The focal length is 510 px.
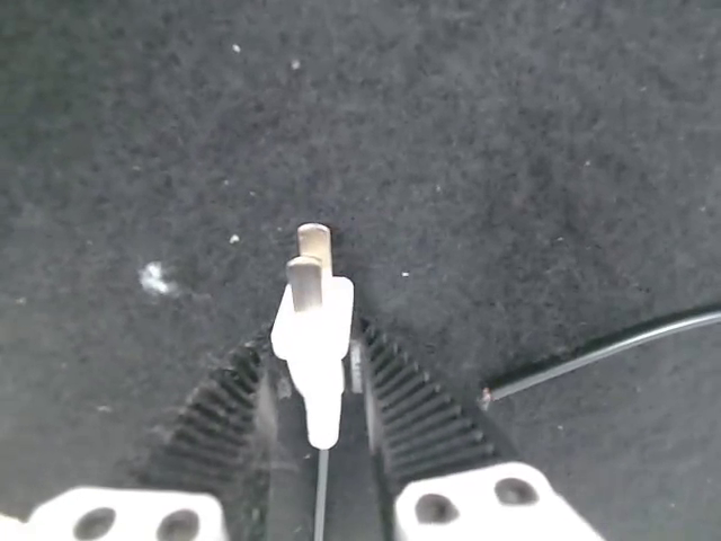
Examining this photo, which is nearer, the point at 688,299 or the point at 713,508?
the point at 688,299

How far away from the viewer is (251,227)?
0.105 m

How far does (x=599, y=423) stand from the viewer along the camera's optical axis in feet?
0.454

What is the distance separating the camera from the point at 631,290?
0.125 metres

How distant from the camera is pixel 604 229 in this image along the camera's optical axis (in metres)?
0.117

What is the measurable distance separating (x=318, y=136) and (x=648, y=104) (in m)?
0.070

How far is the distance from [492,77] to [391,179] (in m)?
0.028

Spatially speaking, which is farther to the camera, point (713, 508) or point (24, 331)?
point (713, 508)

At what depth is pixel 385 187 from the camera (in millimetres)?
106

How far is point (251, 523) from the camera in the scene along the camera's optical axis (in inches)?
3.37

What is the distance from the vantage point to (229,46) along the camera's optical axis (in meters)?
0.092

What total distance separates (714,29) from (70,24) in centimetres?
12.5

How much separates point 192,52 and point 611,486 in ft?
0.509

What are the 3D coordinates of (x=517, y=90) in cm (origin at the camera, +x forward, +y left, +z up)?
(10.3, -3.3, 3.4)

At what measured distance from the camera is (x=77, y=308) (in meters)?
0.105

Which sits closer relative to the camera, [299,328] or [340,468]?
[299,328]

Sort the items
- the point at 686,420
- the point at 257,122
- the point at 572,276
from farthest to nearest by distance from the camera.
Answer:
the point at 686,420, the point at 572,276, the point at 257,122

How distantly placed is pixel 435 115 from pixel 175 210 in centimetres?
5.5

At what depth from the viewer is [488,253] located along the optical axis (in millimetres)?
115

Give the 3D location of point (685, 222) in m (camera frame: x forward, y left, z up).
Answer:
(0.121, -0.078, 0.009)

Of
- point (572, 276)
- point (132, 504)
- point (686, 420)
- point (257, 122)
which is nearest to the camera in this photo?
point (132, 504)

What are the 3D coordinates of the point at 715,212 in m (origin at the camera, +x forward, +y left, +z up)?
(0.121, -0.085, 0.012)
